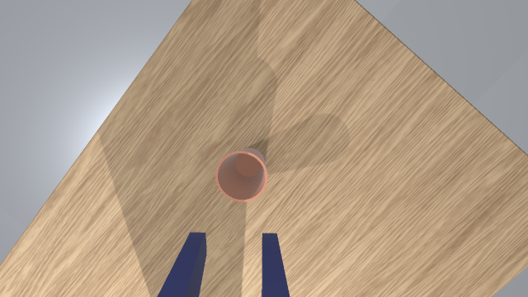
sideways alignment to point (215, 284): left 2.5 in
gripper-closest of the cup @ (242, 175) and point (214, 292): the cup @ (242, 175)
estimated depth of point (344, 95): 17.6 in
